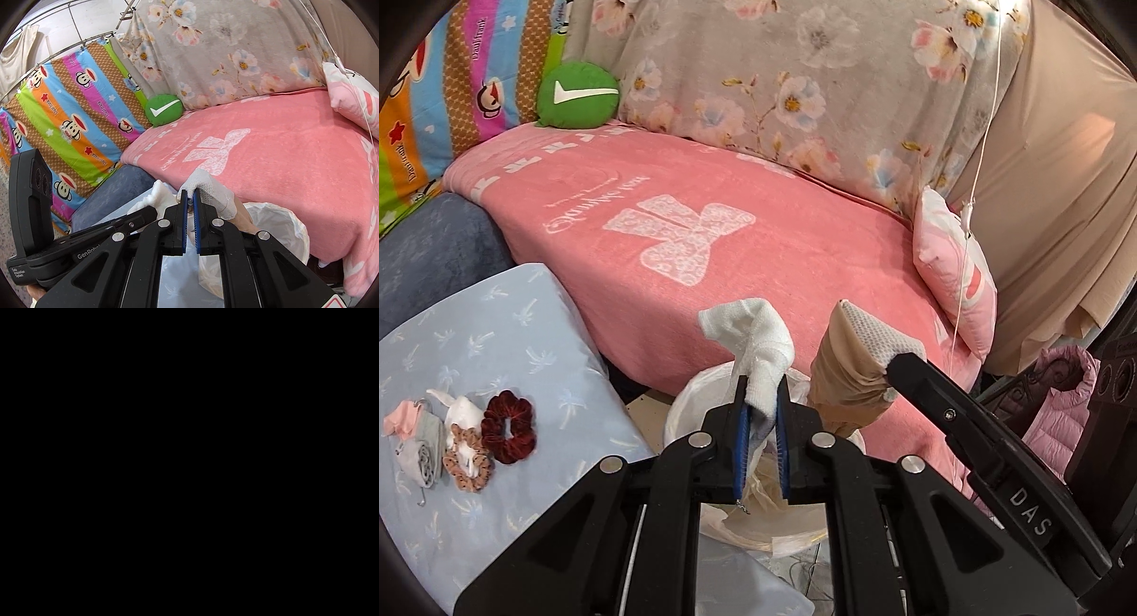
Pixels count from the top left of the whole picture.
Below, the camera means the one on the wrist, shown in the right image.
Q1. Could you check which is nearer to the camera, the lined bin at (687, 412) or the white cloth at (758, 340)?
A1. The white cloth

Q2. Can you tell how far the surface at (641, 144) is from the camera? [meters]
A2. About 0.753 m

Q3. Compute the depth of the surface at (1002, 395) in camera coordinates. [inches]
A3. About 25.5 in

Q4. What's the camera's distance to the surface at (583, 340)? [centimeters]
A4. About 34.7 cm

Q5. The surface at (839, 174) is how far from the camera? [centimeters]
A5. About 82.3 cm

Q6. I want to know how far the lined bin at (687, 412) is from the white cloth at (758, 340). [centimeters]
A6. About 23.5 cm

